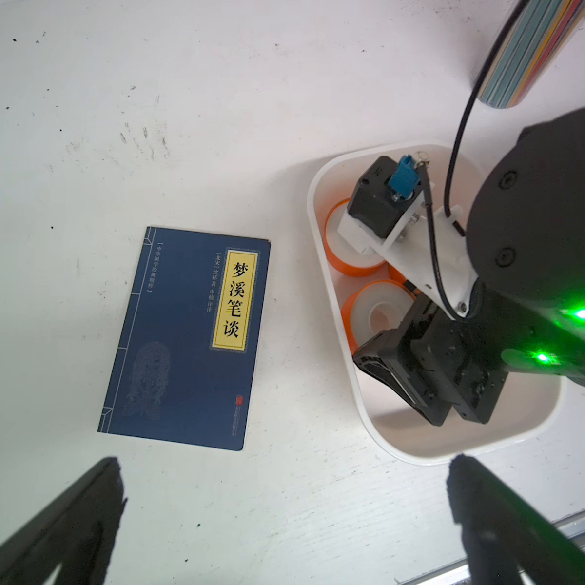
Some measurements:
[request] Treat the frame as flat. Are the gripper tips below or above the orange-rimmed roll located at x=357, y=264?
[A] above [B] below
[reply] [B]
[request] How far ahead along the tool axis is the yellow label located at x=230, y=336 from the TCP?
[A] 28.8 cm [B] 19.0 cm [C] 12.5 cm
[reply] [B]
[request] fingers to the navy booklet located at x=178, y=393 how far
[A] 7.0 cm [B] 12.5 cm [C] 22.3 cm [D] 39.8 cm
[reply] [C]
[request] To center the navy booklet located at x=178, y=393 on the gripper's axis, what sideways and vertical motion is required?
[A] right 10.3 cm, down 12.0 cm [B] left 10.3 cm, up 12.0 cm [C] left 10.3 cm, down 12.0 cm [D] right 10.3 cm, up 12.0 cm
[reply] [C]
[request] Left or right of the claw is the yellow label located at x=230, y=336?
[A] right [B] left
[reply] [B]
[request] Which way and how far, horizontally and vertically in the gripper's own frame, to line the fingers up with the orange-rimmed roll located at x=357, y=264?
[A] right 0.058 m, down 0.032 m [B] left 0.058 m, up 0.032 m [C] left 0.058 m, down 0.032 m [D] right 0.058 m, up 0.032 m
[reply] [A]
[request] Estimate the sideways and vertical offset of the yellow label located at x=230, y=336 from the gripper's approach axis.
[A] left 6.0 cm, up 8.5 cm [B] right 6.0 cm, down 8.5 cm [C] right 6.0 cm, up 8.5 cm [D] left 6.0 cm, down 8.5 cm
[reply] [D]
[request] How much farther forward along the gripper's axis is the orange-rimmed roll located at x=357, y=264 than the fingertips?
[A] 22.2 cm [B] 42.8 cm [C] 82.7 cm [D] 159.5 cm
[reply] [A]
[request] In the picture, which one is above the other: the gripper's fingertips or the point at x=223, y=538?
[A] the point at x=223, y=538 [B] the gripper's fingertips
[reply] [B]
